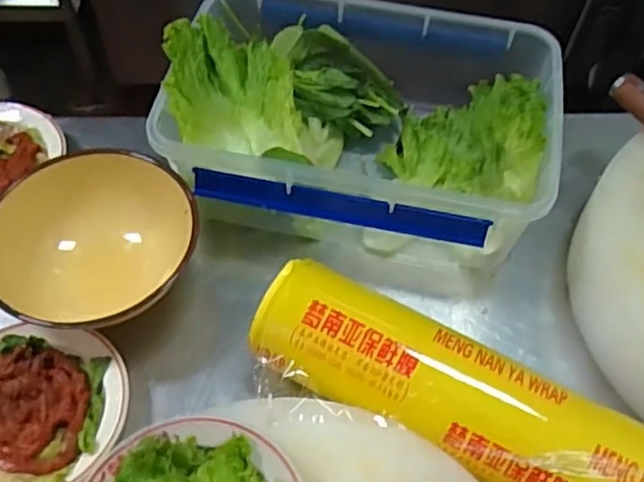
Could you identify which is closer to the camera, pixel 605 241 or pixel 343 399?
pixel 343 399

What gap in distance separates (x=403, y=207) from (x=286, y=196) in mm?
96

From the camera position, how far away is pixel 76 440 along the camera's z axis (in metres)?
0.489

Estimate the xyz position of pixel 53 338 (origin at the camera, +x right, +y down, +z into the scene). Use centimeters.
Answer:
(-22.1, 8.0, 53.7)

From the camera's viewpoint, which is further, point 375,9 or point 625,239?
point 375,9

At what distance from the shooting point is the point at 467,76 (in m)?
0.654

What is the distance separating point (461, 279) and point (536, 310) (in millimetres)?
74

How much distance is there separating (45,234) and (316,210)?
226 millimetres

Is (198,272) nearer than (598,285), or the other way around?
(598,285)

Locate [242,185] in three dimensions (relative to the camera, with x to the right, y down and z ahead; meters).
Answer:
(-0.066, -0.046, 0.543)

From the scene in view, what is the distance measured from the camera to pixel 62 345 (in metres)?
0.536

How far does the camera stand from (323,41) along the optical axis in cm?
65.2

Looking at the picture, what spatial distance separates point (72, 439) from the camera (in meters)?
0.490

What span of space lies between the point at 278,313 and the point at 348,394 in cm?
8.0

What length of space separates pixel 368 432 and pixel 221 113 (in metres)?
0.306

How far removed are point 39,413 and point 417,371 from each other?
11.66 inches

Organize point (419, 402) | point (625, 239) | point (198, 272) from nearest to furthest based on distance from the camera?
1. point (419, 402)
2. point (625, 239)
3. point (198, 272)

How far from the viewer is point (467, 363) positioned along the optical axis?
0.461 meters

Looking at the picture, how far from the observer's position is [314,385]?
0.479 metres

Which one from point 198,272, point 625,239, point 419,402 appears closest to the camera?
point 419,402

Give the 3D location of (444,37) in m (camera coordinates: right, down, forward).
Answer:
(0.119, -0.198, 0.640)

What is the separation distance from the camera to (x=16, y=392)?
51.3 cm

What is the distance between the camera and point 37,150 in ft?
2.084
